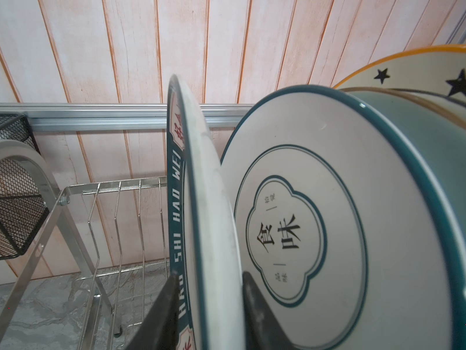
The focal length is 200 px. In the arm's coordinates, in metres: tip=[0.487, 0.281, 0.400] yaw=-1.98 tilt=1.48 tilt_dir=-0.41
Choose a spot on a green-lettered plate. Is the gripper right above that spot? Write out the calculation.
Green-lettered plate: at (203, 212)
Going straight down, the gripper lands at: (212, 284)
Gap right in the picture ≈ -0.005 m
Gap up in the picture ≈ -0.002 m
Picture right, in the arm's axes = (cos(yaw), sin(yaw)) = (cos(-1.98), sin(-1.98)) = (-0.398, -0.917)
Picture up, in the arm's axes = (-sin(yaw), cos(yaw)) = (0.917, -0.398)
Move = gap right * picture right + gap up * picture up = -0.005 * (-0.398, -0.917) + (-0.002) * (0.917, -0.398) = (0.000, 0.005) m
Goal = tip + move = (0.487, 0.281) + (0.000, 0.005) = (0.487, 0.286) m
Length of the move = sqrt(0.000^2 + 0.005^2) = 0.005 m
Lined up (within 0.02 m)? 0.005 < 0.02, so yes
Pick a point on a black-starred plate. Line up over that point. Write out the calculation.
Black-starred plate: at (427, 76)
Going straight down, the gripper lands at: (212, 284)
Gap right in the picture ≈ 0.147 m
Gap up in the picture ≈ 0.093 m
Picture right, in the arm's axes = (cos(yaw), sin(yaw)) = (cos(-1.98), sin(-1.98)) = (-0.398, -0.917)
Picture up, in the arm's axes = (-sin(yaw), cos(yaw)) = (0.917, -0.398)
Move = gap right * picture right + gap up * picture up = 0.147 * (-0.398, -0.917) + 0.093 * (0.917, -0.398) = (0.027, -0.172) m
Goal = tip + move = (0.487, 0.281) + (0.027, -0.172) = (0.514, 0.109) m
Length of the move = sqrt(0.027^2 + (-0.172)^2) = 0.174 m
Lined up already (within 0.02 m)? 0.174 >= 0.02, so no
